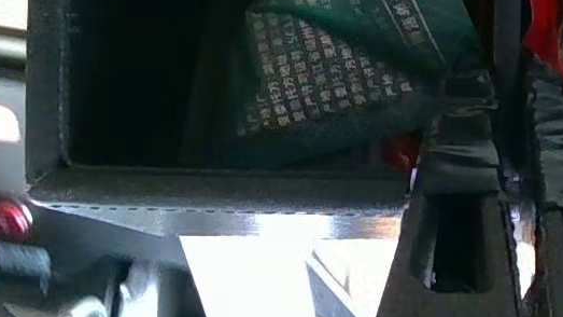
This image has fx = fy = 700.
[INFO] the surface at x=269, y=29 observed depth: 182 mm
[INFO] the green foil packet at x=350, y=38 distance from lens: 171 mm
[INFO] nearest pick (the surface at x=273, y=26, the surface at x=2, y=237): the surface at x=273, y=26
[INFO] est. distance the green foil packet at x=350, y=38 to the surface at x=168, y=206: 58 mm
[INFO] the surface at x=285, y=41 camera depth: 180 mm
